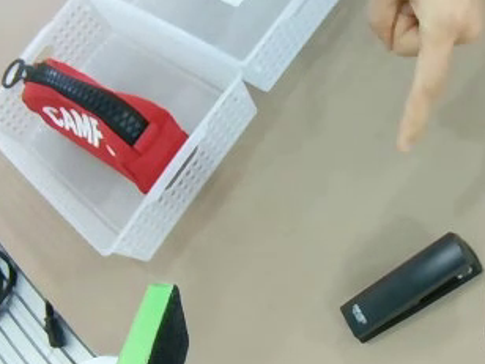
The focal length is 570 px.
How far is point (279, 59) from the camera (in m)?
0.578
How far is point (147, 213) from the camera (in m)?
0.501
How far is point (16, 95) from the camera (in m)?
0.628
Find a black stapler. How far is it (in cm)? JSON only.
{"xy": [410, 286], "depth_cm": 42.5}
